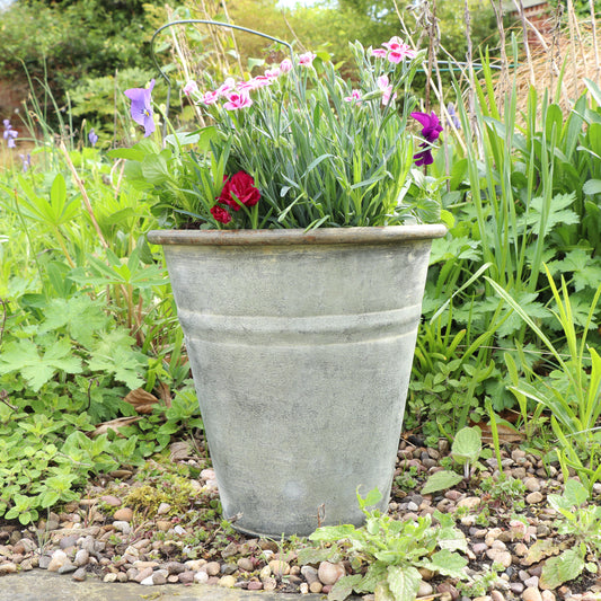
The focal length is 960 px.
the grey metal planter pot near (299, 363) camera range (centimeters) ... 83
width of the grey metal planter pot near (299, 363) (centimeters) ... 27
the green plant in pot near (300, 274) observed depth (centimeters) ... 81
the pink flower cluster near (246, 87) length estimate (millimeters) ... 114
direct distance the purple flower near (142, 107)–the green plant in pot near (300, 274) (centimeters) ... 24
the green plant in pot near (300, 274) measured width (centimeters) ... 22
